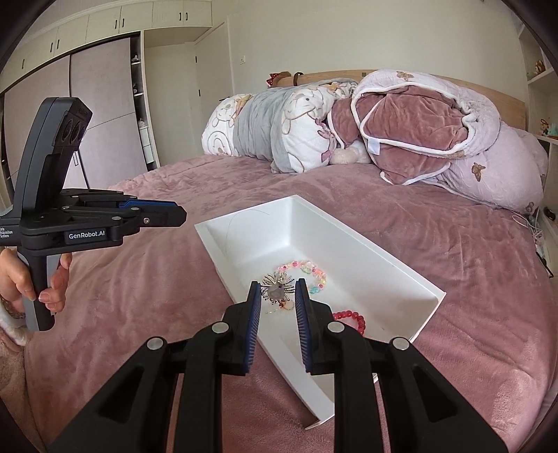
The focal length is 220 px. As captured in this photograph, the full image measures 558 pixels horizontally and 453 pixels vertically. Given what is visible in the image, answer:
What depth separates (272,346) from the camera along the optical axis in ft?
0.490

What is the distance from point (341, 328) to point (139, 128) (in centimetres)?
251.2

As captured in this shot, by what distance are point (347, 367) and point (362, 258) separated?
22.3 centimetres

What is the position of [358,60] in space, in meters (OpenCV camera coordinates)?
(0.513, -1.101, 0.975)

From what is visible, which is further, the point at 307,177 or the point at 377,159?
the point at 377,159

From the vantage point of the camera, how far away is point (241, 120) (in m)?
1.056

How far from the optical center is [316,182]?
59.8cm

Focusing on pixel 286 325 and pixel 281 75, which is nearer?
pixel 286 325

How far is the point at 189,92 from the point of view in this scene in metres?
2.303

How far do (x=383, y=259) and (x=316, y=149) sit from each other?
0.563 m

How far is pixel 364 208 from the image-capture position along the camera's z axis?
0.531 m

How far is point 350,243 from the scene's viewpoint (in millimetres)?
275

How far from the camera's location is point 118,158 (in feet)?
5.379

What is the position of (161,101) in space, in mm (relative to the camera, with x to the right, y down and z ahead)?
(-1521, -1690, 2084)

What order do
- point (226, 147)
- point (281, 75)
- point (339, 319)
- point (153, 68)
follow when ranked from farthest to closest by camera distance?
point (153, 68)
point (281, 75)
point (226, 147)
point (339, 319)

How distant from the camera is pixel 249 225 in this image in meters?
0.350

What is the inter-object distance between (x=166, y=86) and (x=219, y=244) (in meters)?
2.919

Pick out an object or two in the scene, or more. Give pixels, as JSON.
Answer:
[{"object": "tall wardrobe", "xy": [97, 115]}, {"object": "silver spiky brooch", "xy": [277, 289]}]
